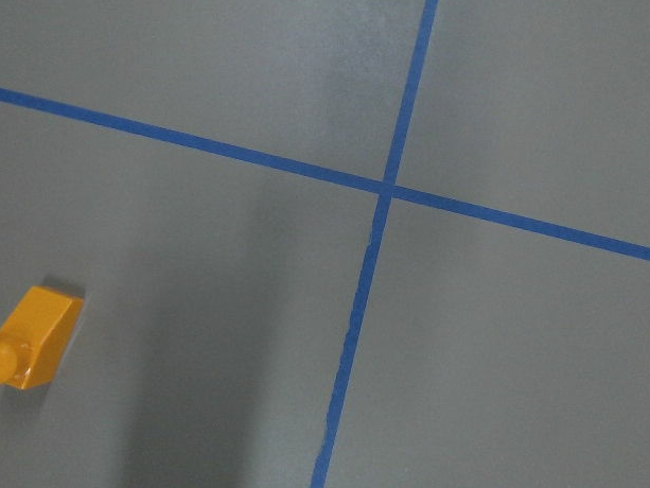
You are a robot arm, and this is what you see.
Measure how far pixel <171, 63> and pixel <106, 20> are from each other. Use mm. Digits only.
63

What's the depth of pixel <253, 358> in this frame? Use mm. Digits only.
364

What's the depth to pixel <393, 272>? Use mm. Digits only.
376

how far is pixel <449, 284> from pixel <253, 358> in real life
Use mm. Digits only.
158

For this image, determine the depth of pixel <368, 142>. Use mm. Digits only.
386

